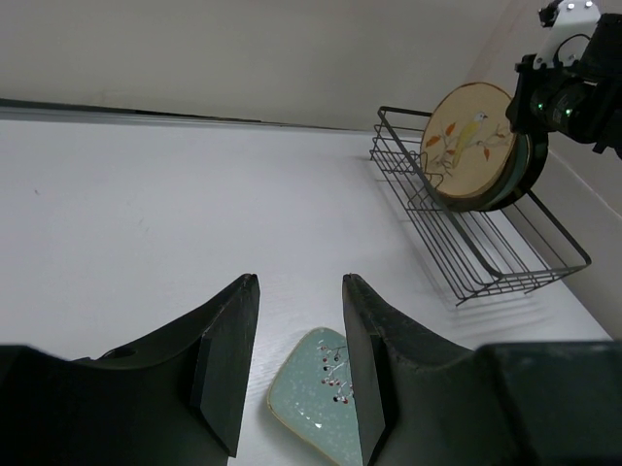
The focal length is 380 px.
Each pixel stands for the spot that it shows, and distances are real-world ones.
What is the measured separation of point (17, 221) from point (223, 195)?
26.1cm

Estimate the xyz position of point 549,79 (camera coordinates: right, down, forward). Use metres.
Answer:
(0.293, -0.199, 0.468)

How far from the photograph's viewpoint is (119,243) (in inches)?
18.85

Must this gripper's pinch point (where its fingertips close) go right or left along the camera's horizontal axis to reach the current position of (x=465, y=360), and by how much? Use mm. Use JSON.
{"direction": "right", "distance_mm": 21}

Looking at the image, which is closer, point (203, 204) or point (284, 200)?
point (203, 204)

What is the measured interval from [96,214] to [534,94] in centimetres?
58.9

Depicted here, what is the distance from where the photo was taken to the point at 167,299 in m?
0.453

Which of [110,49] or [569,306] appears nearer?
[110,49]

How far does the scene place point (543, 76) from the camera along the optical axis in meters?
0.472

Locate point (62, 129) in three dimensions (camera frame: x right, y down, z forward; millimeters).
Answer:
(-384, -167, 575)

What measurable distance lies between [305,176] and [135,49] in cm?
34.1

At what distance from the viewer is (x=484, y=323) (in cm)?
60.8

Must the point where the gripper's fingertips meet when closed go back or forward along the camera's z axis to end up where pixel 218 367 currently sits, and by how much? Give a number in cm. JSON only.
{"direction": "back", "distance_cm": 6.1}

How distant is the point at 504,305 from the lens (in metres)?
0.652

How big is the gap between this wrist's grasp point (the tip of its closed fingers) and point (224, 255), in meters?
0.389

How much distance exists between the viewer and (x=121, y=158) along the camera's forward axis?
576 mm

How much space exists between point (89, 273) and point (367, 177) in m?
0.518

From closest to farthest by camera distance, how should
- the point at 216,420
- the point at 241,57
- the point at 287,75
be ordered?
the point at 216,420 < the point at 241,57 < the point at 287,75

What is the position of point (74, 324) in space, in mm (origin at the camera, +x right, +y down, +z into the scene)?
(-254, 91, 399)

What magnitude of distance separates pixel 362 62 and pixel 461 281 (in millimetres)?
480

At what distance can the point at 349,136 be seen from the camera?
84.6 centimetres

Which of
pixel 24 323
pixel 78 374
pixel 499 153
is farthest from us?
pixel 499 153

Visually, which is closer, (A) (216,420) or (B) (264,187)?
(A) (216,420)

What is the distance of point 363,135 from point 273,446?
68.0 centimetres

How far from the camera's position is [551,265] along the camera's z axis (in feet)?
2.671

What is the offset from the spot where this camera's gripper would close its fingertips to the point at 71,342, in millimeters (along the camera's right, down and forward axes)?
(-243, 90, 237)

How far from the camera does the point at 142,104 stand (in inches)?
26.24
